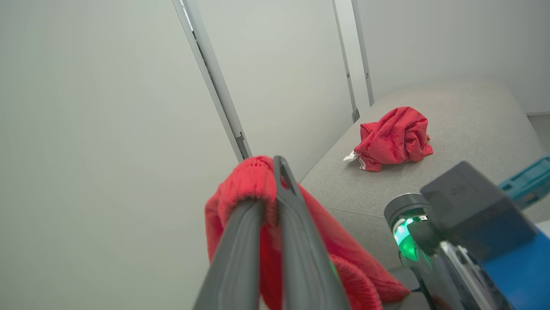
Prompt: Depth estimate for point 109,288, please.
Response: ~48.1 centimetres

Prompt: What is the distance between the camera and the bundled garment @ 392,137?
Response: ~48.5 centimetres

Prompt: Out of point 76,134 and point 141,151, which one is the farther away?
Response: Point 141,151

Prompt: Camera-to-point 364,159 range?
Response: ~55.8 centimetres

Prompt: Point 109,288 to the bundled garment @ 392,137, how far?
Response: ~76.3 centimetres

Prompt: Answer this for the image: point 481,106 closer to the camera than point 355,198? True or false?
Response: False

